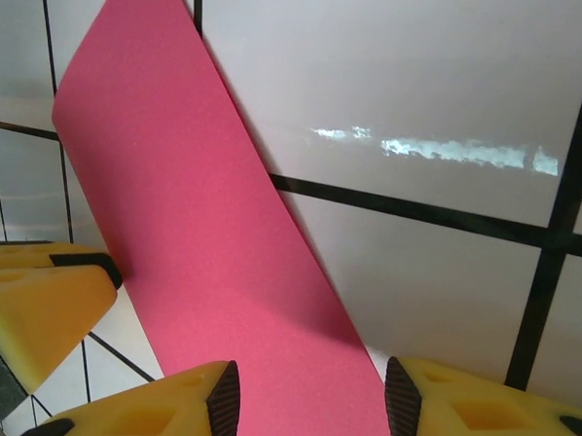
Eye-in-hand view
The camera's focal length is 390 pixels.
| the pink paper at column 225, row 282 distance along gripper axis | 38 mm |
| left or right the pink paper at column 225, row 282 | Left |
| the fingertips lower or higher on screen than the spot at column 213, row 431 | Higher |
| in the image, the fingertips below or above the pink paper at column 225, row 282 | Below |
